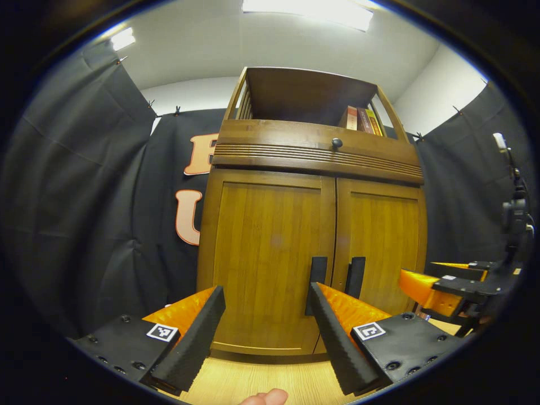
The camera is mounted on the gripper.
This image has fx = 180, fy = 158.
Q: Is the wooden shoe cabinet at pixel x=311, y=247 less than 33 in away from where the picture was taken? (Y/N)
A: Y
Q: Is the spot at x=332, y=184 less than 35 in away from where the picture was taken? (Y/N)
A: Y
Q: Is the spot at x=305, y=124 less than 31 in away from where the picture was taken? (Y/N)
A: Y
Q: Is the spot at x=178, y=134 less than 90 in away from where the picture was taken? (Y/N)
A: Y
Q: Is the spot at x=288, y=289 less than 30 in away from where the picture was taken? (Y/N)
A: Y
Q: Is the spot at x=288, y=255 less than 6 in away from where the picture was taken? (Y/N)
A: N
